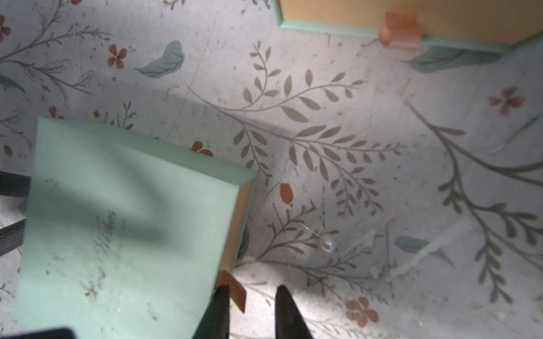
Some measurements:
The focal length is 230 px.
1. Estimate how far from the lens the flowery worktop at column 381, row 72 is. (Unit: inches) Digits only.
4.0
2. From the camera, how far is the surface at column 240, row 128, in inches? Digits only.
4.5
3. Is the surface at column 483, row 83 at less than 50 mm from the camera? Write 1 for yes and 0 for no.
0
